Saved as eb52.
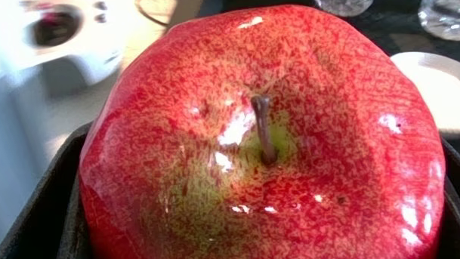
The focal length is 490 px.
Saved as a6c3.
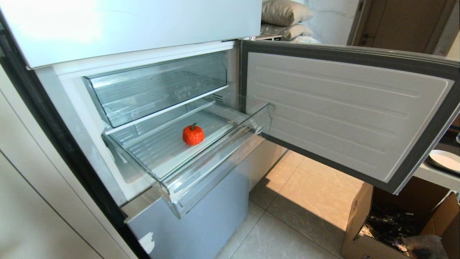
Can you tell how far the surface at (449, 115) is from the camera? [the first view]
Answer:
45.3 cm
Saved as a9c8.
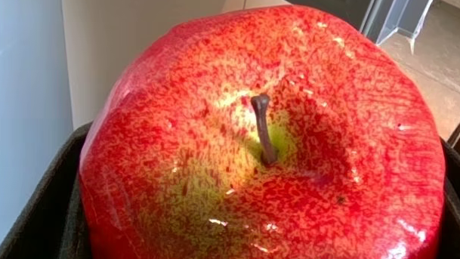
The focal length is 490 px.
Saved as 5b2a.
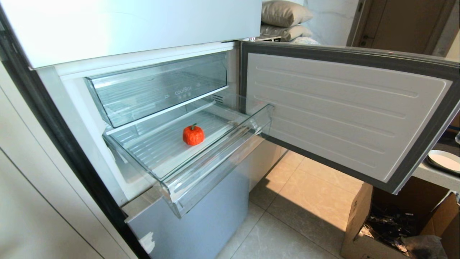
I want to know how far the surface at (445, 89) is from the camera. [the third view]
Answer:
189.0 cm
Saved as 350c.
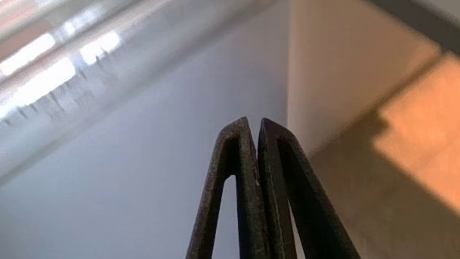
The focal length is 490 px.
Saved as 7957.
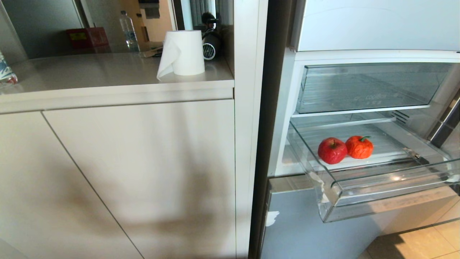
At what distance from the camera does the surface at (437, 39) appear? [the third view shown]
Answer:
214.7 cm
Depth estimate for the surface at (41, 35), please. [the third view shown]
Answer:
84.2 cm
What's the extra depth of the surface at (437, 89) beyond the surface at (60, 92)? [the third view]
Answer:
93.2 cm
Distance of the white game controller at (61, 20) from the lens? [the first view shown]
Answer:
45.7 cm
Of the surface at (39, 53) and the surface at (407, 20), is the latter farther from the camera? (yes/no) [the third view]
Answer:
no
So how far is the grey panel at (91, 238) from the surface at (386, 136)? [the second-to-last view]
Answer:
93.2 cm
